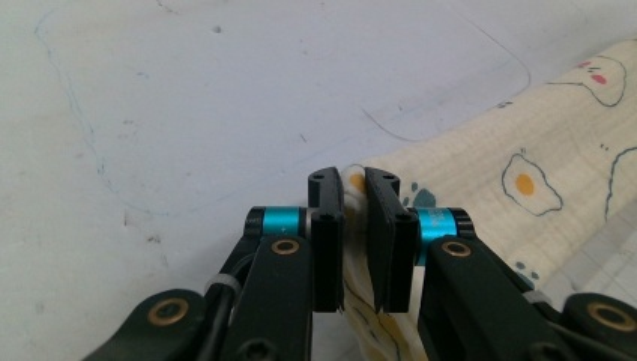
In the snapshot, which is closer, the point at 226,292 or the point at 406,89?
the point at 226,292

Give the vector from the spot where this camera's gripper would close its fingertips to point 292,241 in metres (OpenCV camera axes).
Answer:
(-0.015, 0.006, -0.041)

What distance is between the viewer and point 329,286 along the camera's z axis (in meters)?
0.08

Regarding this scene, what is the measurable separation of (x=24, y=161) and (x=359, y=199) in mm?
148

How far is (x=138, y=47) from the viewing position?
19.1 cm

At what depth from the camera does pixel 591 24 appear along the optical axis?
0.29 m

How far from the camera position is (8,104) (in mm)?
157

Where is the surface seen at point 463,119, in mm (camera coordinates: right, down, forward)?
(89, -37, 199)

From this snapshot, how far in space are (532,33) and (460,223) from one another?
10.71 inches

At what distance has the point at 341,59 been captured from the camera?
0.698 ft

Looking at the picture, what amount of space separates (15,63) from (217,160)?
12.3cm

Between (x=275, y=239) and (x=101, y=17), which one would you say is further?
(x=101, y=17)

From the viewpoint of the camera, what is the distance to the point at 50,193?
13.6 cm

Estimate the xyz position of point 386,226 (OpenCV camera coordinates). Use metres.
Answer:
(0.016, 0.011, 0.079)

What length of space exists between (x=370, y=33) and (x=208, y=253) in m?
0.19

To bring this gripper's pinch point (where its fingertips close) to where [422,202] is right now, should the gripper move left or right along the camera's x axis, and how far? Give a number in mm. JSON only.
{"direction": "right", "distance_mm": 32}

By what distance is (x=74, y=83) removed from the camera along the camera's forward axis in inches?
6.68

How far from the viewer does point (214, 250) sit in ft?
0.44

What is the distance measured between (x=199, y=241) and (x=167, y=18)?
0.514 ft

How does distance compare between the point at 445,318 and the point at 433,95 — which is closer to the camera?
the point at 445,318

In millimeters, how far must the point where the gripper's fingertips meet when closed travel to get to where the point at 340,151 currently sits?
62

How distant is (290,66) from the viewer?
0.20 meters

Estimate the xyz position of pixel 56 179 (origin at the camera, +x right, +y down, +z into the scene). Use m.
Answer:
(-0.114, 0.000, 0.140)

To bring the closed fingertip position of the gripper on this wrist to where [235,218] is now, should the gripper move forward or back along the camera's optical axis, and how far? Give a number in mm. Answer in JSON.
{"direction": "forward", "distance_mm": 29}

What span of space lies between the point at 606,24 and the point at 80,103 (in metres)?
0.42

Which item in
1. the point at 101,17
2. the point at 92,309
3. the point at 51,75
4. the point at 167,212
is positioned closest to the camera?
the point at 92,309

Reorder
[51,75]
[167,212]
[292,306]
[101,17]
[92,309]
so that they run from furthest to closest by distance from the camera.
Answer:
[101,17] > [51,75] > [167,212] > [92,309] > [292,306]
